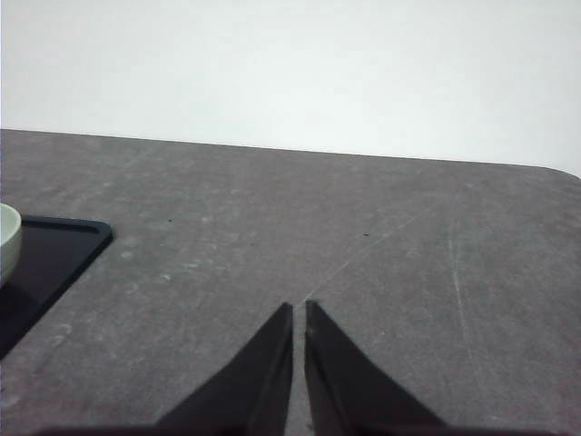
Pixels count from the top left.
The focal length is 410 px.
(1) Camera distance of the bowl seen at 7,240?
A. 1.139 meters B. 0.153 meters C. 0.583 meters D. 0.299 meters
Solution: D. 0.299 meters
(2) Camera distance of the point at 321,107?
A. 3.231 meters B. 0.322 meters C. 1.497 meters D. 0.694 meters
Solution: D. 0.694 meters
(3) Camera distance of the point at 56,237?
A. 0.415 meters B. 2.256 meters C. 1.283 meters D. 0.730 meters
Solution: A. 0.415 meters
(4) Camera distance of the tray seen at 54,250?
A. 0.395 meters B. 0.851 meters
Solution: A. 0.395 meters
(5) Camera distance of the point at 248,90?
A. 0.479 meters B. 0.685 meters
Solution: B. 0.685 meters
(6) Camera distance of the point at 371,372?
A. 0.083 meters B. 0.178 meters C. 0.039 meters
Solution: A. 0.083 meters
